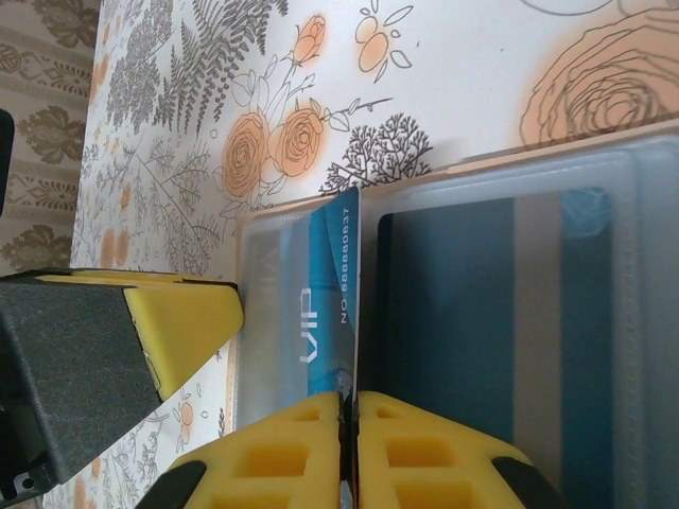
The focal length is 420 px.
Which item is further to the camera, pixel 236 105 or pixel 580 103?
pixel 236 105

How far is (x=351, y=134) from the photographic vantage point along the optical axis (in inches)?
5.36

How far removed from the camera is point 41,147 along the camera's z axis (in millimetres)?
477

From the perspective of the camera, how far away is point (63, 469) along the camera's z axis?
11.5 centimetres

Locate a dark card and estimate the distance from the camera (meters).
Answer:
(477, 319), 0.095 meters

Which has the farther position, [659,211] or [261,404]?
[261,404]

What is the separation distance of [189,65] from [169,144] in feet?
0.160

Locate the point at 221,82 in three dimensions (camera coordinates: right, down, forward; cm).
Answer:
(-6.2, -8.8, 21.1)

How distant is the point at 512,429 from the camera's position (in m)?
0.087

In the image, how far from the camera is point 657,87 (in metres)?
0.076

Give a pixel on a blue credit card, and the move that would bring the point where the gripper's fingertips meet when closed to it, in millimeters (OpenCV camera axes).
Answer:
(324, 308), offset (-6, -22, 11)

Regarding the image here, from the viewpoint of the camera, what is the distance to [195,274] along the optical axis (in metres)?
0.211

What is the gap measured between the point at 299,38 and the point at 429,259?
0.364 ft

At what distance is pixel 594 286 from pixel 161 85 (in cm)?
29.0

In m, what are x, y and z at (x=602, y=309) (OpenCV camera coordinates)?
(0.049, 0.010, 0.077)

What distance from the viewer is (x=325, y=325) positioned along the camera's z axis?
0.342 feet

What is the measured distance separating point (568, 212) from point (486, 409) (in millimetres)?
46

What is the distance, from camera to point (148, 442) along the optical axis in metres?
0.238

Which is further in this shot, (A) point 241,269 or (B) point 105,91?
(B) point 105,91
